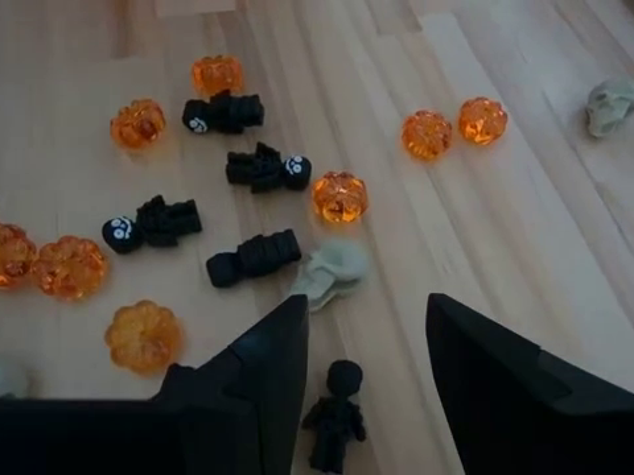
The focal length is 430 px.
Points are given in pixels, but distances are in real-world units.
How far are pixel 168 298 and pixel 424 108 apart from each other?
0.482ft

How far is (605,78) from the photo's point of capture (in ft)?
0.763

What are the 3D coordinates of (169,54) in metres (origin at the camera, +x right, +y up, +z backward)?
(-0.072, 0.090, -0.212)

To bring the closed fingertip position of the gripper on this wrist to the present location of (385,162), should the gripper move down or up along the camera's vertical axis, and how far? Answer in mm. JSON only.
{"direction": "up", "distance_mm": 53}

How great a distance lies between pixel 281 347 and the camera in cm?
7.6

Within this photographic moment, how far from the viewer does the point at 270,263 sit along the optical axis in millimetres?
157

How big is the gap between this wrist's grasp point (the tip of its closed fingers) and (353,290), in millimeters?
57

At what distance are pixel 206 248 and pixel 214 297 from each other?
20mm

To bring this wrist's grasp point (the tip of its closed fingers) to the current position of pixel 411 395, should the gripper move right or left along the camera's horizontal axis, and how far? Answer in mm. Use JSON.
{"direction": "right", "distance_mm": 21}

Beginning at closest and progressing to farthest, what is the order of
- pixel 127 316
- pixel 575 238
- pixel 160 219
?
pixel 127 316 → pixel 160 219 → pixel 575 238

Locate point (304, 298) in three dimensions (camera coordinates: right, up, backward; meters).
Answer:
(-0.003, -0.015, -0.104)

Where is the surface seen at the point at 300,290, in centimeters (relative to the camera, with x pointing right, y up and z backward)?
(-0.6, -1.9, -15.1)

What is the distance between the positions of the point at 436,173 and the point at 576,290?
0.076 metres

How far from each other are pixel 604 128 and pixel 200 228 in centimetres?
19.6

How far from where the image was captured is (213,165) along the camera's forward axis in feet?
0.611

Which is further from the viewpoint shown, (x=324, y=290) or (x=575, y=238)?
(x=575, y=238)

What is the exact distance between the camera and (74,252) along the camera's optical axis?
0.156 m

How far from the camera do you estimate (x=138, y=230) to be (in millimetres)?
162

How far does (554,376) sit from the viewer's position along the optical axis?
6.4 cm

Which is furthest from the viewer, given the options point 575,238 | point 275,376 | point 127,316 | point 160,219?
point 575,238

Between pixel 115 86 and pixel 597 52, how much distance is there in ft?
0.851

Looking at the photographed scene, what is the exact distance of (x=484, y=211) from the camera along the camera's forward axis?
0.188 m

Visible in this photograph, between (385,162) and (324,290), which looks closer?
(324,290)

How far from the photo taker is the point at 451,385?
0.089 metres

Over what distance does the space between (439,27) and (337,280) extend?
169 mm

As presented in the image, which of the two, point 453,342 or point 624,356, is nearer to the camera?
point 453,342

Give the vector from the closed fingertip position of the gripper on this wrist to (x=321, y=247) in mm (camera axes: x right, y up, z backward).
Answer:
(-11, 16, -49)
